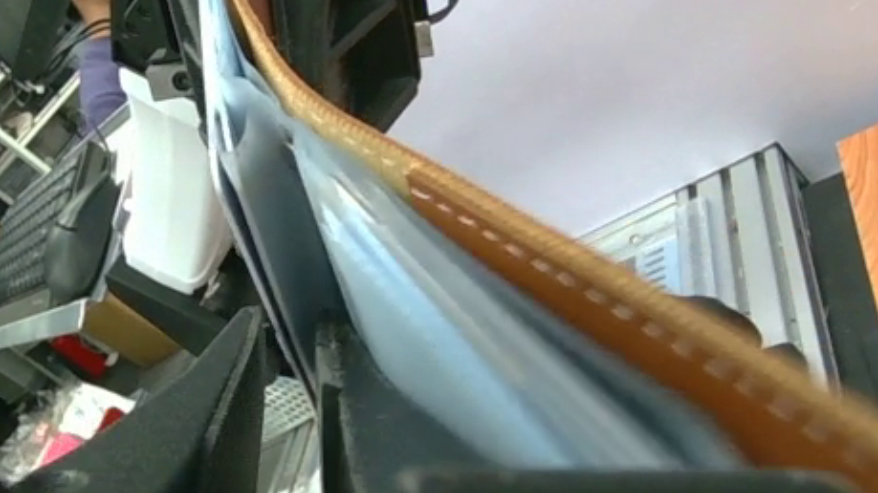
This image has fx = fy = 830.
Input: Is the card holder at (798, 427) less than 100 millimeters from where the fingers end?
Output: yes
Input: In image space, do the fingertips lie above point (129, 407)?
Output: yes
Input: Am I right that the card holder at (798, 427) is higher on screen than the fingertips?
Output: no
